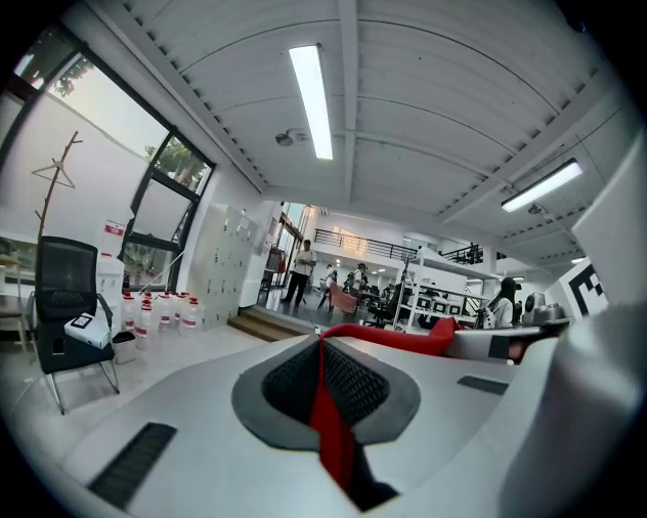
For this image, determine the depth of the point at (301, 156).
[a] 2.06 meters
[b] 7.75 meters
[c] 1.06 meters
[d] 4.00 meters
[a]
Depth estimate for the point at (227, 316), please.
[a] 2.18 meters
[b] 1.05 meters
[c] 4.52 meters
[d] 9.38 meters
[a]
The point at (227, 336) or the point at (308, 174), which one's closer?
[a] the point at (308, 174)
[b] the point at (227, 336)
[b]
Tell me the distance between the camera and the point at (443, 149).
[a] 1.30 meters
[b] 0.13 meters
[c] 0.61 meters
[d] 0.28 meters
[a]
